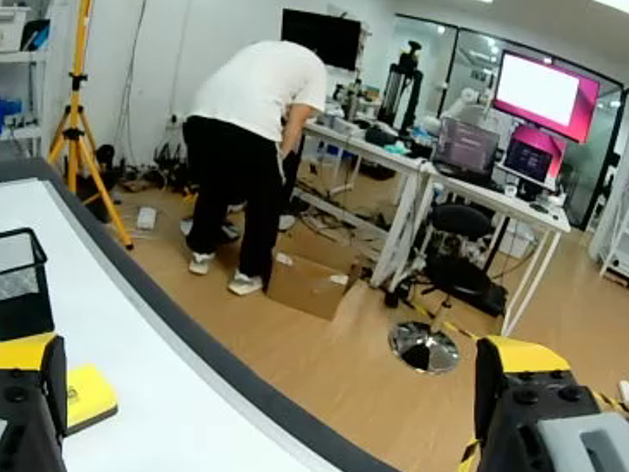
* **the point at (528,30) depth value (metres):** 4.223
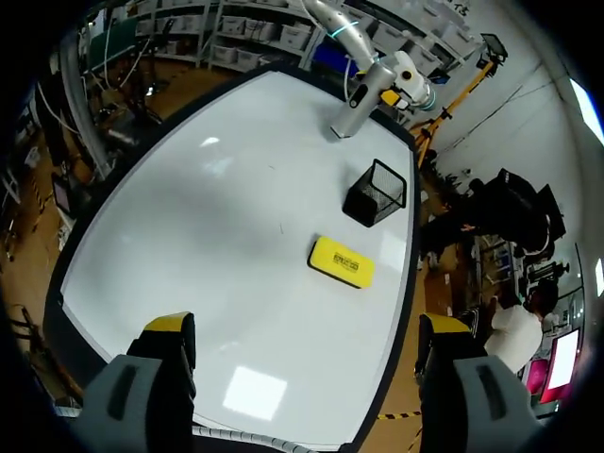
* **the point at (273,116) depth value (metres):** 0.423
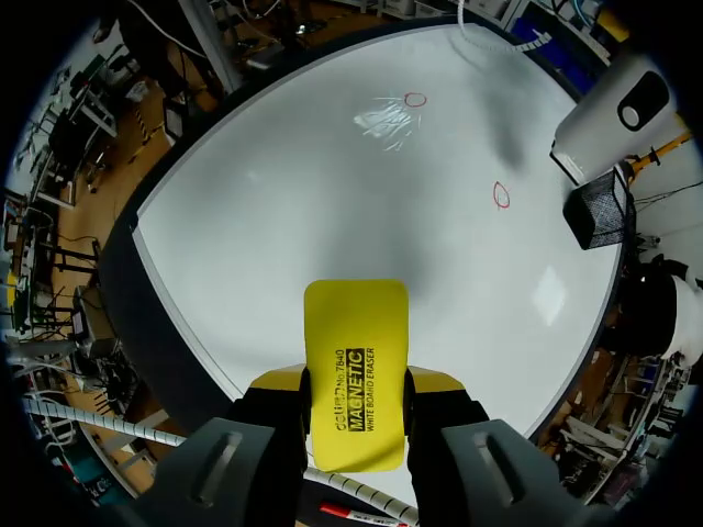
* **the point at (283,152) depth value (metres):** 0.213
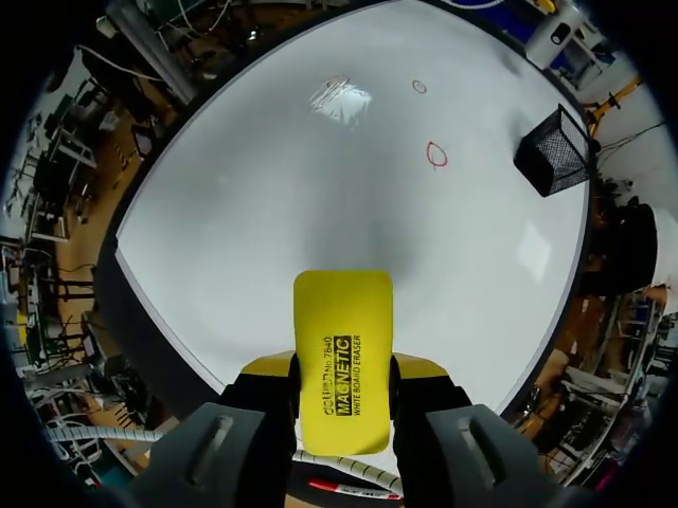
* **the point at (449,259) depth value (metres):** 0.202
